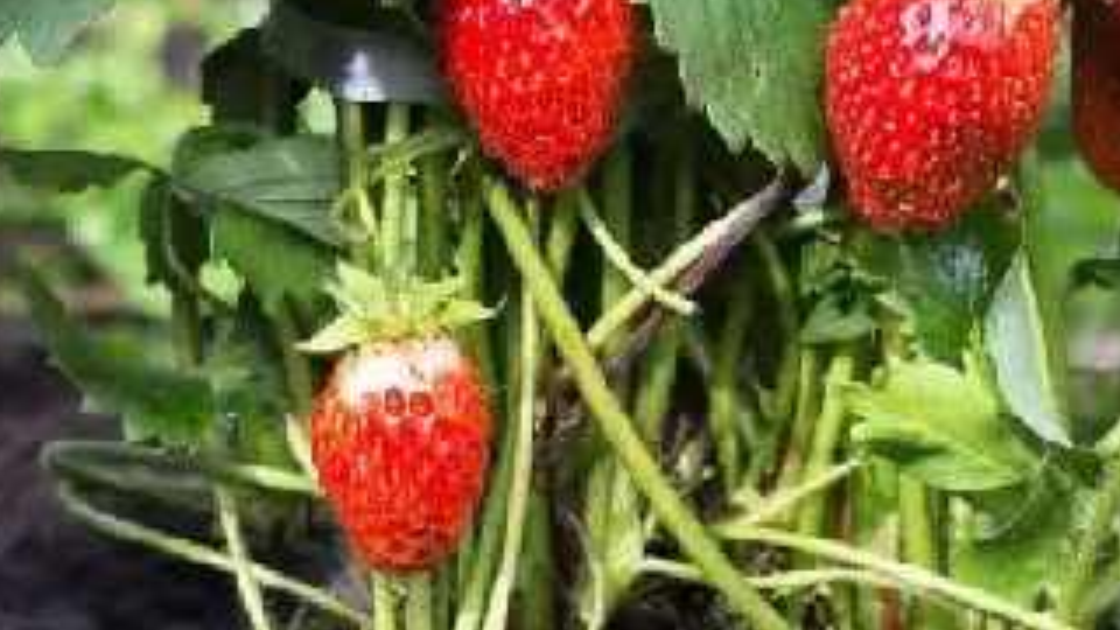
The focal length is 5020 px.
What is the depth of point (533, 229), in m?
0.697
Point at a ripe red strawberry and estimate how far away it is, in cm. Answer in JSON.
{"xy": [537, 36], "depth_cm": 65.6}
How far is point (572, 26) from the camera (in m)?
0.658
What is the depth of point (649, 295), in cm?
68.0
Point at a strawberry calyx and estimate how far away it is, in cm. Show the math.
Pixel: (390, 309)
Endpoints: (302, 341), (491, 309)
Size in the image = √((491 - 302)² + (341 - 309)²) = 192 px
Physical size ≈ 2.6 cm
Distance = focal length × physical size / size in the image = 5020 × 2.6 / 192 = 68.0 cm
